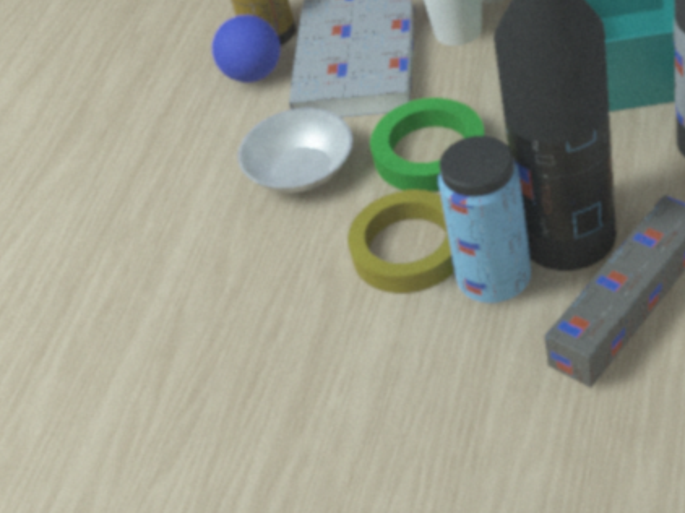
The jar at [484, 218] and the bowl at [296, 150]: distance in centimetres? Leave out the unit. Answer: 31.6
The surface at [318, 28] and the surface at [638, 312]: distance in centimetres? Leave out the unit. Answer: 52.1
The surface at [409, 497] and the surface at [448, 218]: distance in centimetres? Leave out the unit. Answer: 22.9
